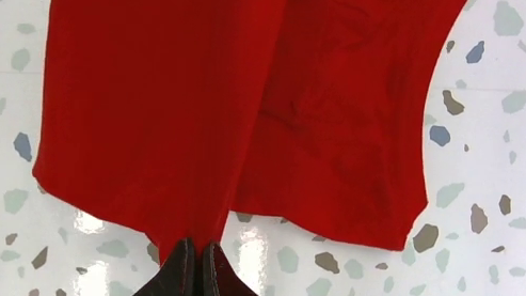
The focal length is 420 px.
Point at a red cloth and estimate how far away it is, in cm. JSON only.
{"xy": [242, 74], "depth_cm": 18.6}
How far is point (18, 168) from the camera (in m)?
0.28
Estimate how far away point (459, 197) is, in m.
0.29
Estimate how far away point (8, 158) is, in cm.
28.4
